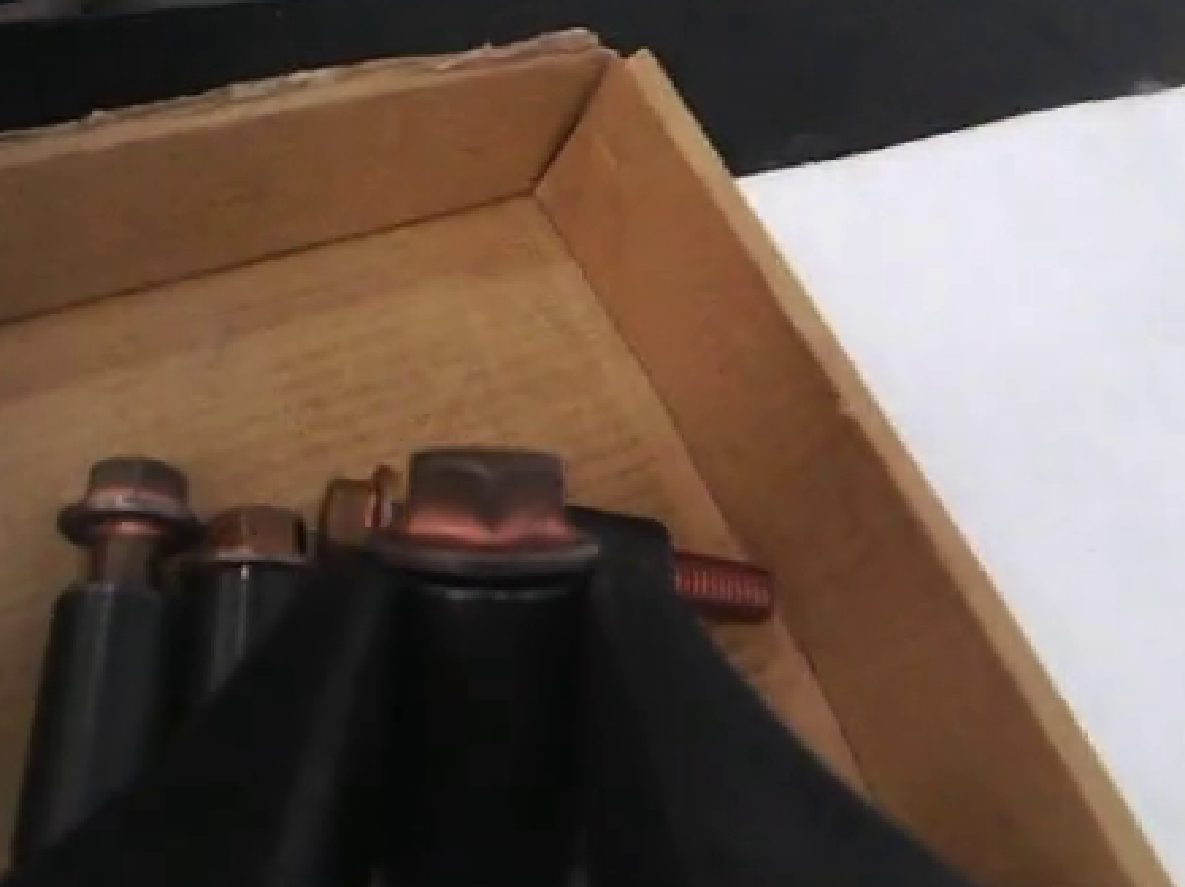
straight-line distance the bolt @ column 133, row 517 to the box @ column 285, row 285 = 5.9 cm
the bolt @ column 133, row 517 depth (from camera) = 18.9 cm
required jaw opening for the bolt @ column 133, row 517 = 1.7 cm
